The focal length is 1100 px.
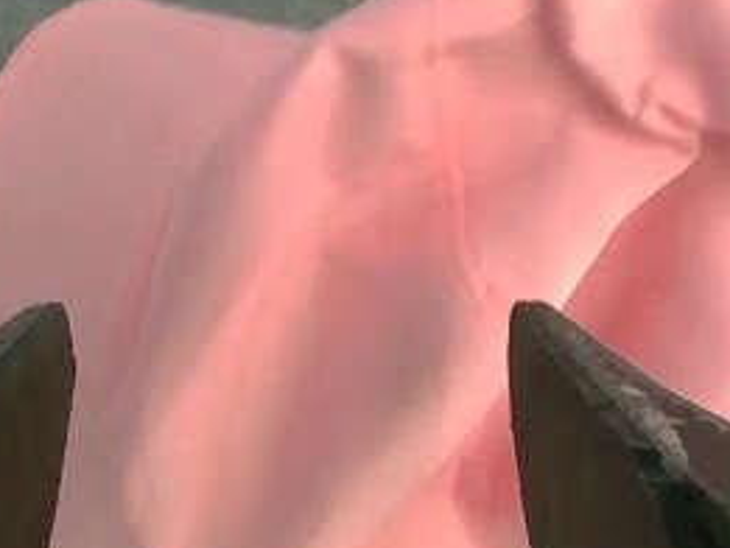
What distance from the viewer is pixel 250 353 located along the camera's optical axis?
0.648ft

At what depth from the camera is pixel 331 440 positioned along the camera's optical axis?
0.648 ft

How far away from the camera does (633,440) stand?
99 millimetres

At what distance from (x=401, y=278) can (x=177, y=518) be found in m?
0.06

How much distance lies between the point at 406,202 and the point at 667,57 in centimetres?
4.8

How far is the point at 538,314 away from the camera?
0.462ft

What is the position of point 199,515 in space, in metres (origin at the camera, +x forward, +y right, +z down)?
(0.207, -0.031, 0.045)

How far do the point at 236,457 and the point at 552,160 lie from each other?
80 millimetres

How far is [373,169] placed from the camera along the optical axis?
0.18 m

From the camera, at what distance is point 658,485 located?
91 mm

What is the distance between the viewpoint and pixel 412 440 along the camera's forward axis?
19.1cm

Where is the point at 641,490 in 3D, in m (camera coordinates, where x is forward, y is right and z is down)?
(0.094, 0.023, 0.018)

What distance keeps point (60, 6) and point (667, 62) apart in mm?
413

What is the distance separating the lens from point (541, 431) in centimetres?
13.2

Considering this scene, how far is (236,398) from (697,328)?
81 millimetres

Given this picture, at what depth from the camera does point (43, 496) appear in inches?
5.23

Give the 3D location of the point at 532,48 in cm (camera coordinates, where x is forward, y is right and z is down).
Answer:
(17.3, 2.6, -3.6)
